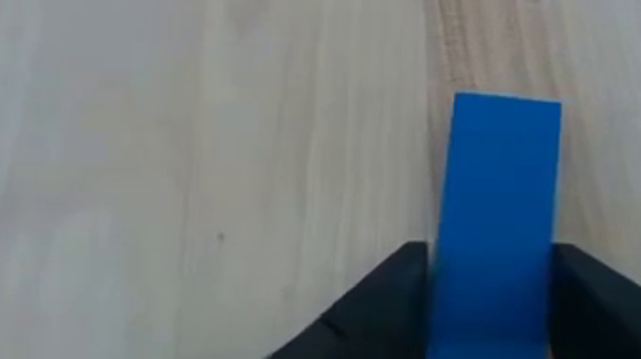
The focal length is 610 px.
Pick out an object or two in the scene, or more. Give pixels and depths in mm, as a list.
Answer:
- blue eraser [494,225]: 102 mm

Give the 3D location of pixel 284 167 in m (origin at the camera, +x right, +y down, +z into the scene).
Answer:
(-0.007, -0.002, 0.123)

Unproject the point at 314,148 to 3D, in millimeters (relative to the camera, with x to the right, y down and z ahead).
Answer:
(-1, -6, 123)

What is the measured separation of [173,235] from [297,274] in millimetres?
26

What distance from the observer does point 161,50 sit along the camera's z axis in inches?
5.34

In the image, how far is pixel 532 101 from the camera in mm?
106

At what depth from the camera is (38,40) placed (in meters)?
0.142

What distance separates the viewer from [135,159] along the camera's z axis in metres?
0.130

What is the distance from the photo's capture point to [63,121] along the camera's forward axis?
0.135 metres

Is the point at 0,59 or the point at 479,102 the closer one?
the point at 479,102

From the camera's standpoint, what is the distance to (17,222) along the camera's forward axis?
131 mm

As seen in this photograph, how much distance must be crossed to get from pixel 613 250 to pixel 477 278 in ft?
0.095

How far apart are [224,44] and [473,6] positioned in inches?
2.09

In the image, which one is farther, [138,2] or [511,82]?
[138,2]

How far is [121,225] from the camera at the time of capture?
0.126m

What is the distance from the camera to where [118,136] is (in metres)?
0.132

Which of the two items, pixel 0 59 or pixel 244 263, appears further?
pixel 0 59

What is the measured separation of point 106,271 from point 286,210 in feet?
0.117
